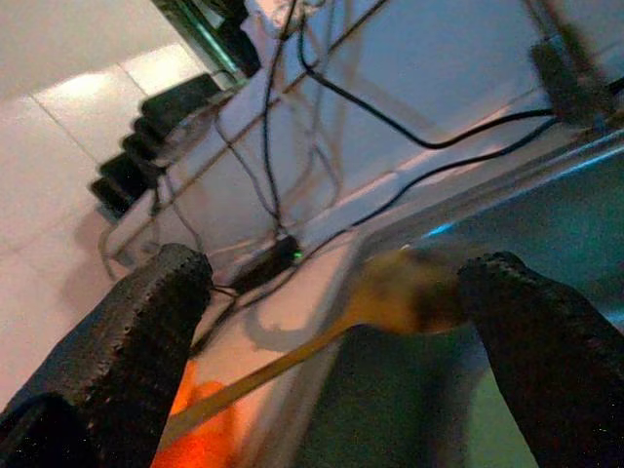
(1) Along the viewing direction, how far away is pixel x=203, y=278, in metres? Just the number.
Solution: 0.094
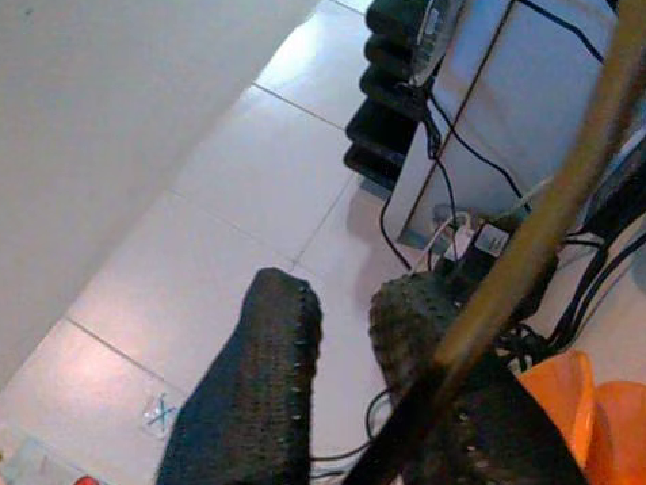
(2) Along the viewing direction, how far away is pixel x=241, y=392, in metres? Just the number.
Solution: 0.064
